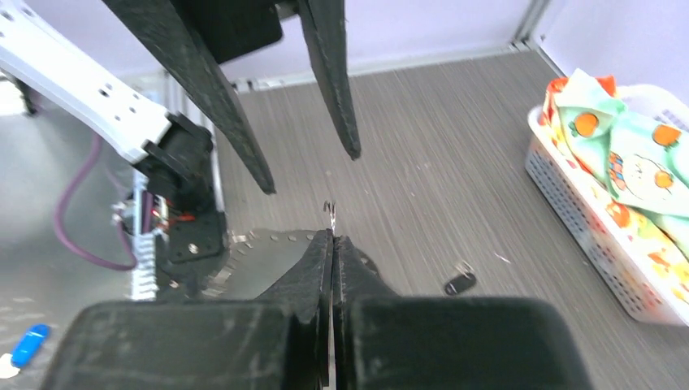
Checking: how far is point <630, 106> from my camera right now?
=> 56.4 cm
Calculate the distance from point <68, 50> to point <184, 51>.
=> 31.9 cm
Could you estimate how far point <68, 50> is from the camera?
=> 34.8 cm
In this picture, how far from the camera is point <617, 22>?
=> 63.7 cm
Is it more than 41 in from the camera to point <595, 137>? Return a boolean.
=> False
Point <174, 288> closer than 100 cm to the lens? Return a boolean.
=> True
